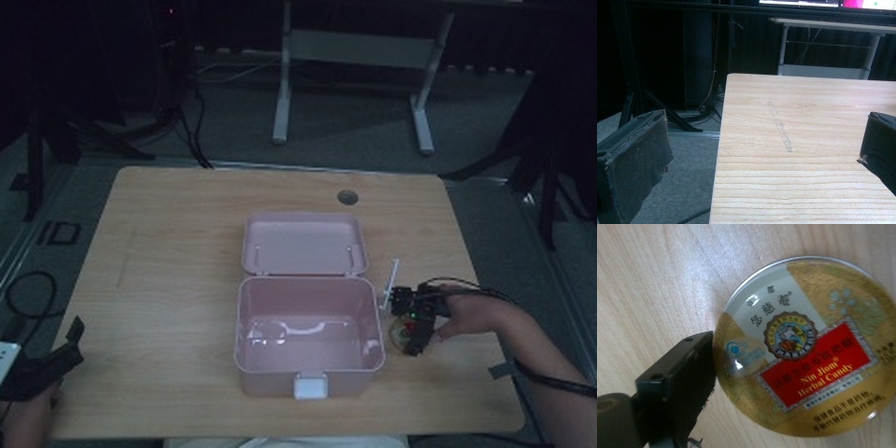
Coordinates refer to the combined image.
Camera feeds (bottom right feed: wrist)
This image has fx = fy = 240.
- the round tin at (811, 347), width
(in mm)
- 63 millimetres
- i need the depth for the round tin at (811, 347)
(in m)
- 0.078 metres
